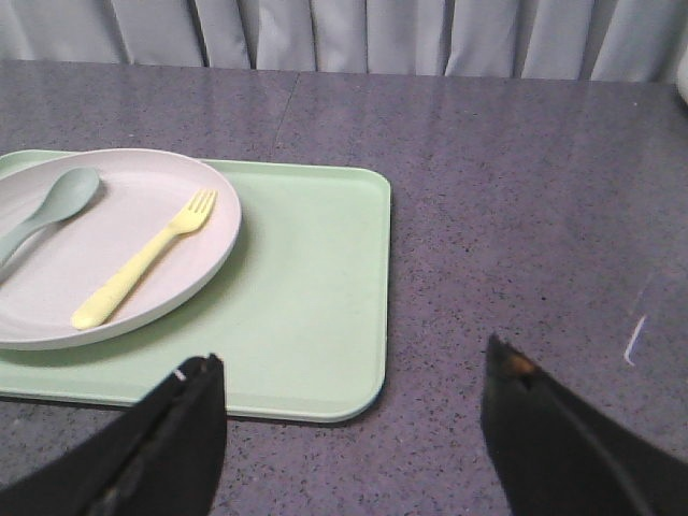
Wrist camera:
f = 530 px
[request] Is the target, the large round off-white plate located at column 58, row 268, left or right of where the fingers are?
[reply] left
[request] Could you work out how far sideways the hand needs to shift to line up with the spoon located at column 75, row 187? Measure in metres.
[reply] That's 0.230 m to the left.
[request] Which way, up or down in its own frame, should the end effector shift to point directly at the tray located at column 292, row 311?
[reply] In the tool frame, the vertical direction toward the tray located at column 292, row 311 is down.
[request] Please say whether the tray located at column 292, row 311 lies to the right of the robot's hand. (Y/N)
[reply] N.
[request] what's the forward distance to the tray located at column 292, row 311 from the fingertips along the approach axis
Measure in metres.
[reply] Approx. 0.232 m.
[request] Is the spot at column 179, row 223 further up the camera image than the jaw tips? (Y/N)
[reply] Y.
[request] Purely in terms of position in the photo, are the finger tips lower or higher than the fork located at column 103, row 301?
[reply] The finger tips are lower in the photo.
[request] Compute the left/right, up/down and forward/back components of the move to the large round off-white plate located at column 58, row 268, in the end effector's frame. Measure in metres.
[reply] Shift 0.216 m to the left, 0.085 m down and 0.268 m forward.
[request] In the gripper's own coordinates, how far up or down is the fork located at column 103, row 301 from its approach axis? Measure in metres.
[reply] The gripper's vertical error to the fork located at column 103, row 301, expressed in its own frame, is 0.091 m down.
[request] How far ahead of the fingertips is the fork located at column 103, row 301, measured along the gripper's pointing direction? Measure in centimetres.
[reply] 22.5 cm from the fingertips.
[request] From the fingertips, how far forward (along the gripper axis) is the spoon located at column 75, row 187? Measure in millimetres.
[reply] 341 mm in the pointing direction.
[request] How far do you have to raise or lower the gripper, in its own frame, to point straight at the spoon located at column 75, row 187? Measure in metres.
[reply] The up/down offset of the spoon located at column 75, row 187 from the tool axis, in the tool frame, is 0.042 m down.
